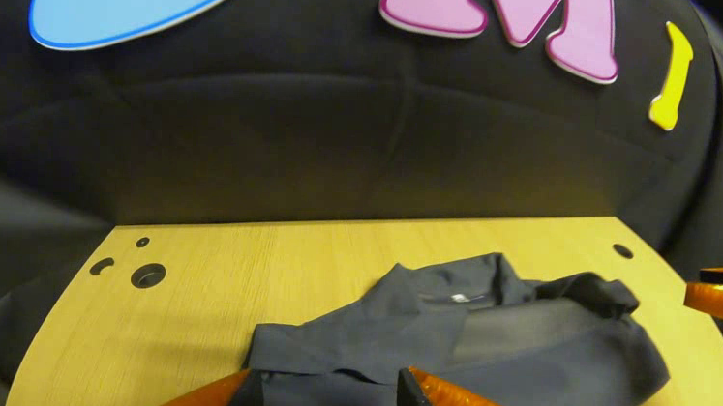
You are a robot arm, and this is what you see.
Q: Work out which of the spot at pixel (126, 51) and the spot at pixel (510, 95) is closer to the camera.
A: the spot at pixel (126, 51)
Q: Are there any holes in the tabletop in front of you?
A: Yes, there are a few holes in the tabletop.
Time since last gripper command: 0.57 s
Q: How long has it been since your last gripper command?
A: It has been 0.57 s since my last gripper command.
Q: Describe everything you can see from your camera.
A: A crumpled piece of dark grey fabric lies on a light wooden table, with orange-tipped gripper fingers at the bottom edge of the view. Behind the table hangs a black cloth with blue, pink and yellow shapes, some of them letter-like, along the top. Another orange piece shows at the right edge.
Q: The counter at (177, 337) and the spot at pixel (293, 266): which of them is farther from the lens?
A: the spot at pixel (293, 266)
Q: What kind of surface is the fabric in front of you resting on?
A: It is resting on a light, wood-grained tabletop.
